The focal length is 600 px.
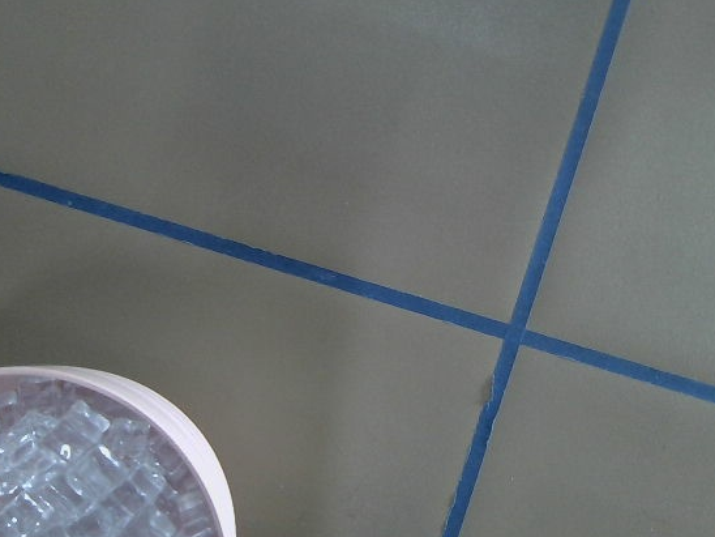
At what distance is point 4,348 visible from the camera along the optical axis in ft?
1.29

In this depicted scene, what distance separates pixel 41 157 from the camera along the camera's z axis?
0.39 metres

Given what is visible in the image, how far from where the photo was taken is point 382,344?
379mm

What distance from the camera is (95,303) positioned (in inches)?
15.32

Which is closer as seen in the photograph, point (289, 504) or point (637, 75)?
point (637, 75)

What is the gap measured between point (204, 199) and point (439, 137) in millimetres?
151

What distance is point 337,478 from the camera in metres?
0.39

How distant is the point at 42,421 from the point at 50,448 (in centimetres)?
1.8

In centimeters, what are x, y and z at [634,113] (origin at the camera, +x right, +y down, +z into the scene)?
(17.0, -9.5, 36.1)

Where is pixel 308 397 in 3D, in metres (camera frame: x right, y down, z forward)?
(-0.031, 0.081, 0.384)

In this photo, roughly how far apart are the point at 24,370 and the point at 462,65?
0.29 metres

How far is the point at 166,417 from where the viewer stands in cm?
30.5

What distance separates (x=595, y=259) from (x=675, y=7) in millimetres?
161

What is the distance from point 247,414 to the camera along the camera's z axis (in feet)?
1.27

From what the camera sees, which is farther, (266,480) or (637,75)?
(266,480)

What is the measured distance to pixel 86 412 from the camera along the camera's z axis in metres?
0.33

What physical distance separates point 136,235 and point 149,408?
129 mm

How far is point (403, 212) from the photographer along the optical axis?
373 mm

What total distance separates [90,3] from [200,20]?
7.0 centimetres

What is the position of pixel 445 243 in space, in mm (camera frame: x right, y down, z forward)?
(55, -15, 373)
